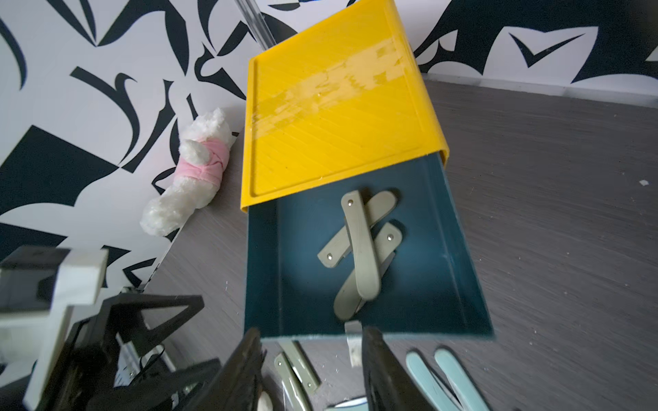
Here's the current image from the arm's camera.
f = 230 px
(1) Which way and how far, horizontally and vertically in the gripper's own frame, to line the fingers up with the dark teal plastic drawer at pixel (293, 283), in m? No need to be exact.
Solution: Move 0.03 m to the left and 0.09 m down.
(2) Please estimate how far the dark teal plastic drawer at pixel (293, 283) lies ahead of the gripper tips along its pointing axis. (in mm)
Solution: 119 mm in the pointing direction.
